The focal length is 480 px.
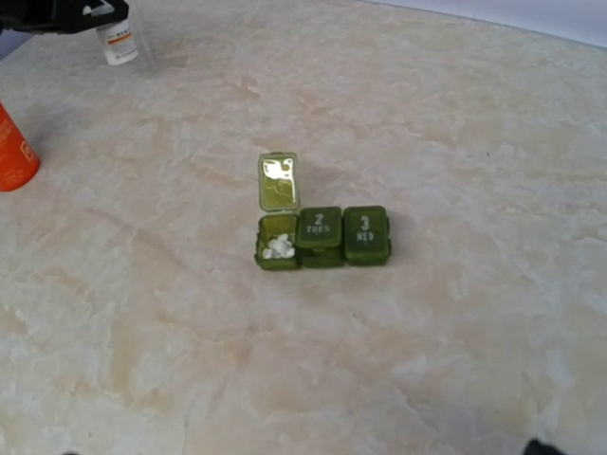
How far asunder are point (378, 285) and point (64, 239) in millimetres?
261

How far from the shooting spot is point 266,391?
27.8cm

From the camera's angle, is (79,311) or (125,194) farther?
(125,194)

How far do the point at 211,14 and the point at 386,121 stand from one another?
13.01 inches

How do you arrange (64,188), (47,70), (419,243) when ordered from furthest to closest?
(47,70) → (64,188) → (419,243)

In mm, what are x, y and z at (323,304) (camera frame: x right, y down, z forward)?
(16, 50, 310)

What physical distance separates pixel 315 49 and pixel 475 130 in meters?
0.207

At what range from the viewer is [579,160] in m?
0.355

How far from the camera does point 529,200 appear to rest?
0.337 metres

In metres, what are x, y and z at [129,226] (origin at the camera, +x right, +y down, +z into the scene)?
(-0.138, -0.001, 0.381)

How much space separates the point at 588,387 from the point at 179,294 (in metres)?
0.268

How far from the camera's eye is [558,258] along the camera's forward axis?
11.96 inches

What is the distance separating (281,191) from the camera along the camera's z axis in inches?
13.24

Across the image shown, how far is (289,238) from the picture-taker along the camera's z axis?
32.4 cm

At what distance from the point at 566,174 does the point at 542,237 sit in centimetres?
7.0

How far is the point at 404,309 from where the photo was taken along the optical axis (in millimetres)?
299

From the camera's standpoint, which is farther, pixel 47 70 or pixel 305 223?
pixel 47 70

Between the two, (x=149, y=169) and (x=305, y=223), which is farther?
(x=149, y=169)

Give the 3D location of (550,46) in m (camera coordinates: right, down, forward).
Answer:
(0.265, -0.191, 0.457)

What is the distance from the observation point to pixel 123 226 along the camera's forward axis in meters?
0.382

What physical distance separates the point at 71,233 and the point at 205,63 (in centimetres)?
25.0

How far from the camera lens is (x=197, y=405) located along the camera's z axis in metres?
0.278

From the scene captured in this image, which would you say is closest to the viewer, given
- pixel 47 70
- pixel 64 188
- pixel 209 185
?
pixel 209 185
